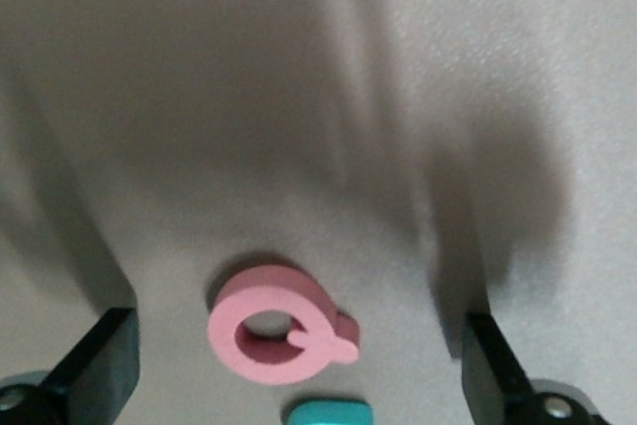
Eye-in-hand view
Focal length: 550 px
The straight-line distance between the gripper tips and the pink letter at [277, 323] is 24 mm.
